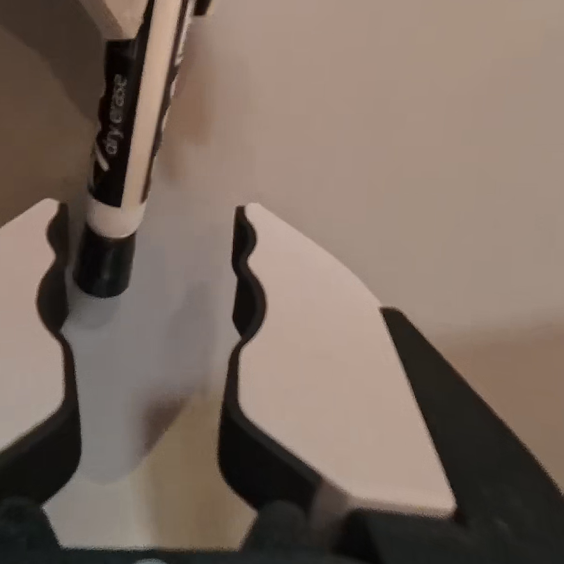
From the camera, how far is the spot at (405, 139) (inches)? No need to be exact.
8 inches
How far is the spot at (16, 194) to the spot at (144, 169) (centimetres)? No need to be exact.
6 centimetres
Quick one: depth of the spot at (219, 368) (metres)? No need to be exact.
0.19 metres
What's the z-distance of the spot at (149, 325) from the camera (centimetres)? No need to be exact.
18 centimetres
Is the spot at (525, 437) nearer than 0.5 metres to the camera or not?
Yes
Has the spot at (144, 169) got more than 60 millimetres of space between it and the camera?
Yes
